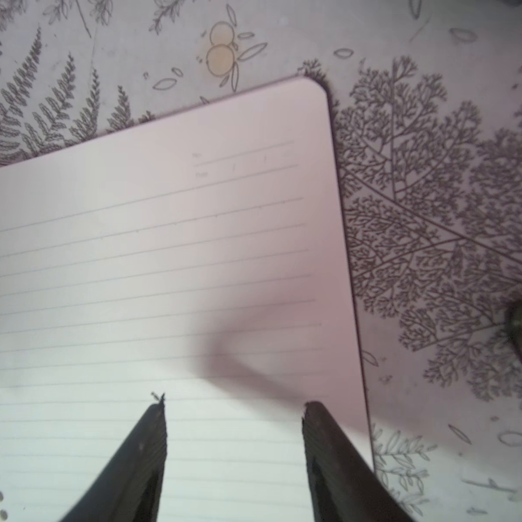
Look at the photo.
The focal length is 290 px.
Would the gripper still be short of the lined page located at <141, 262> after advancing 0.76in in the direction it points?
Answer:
yes
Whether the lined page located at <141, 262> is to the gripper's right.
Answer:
no
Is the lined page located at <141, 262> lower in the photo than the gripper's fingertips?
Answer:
no
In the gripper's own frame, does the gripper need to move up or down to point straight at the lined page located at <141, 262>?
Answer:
up
